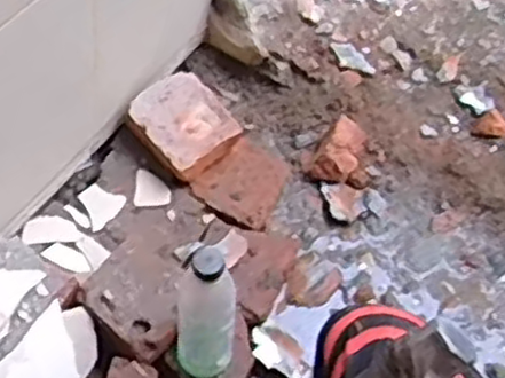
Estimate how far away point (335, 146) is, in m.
1.021
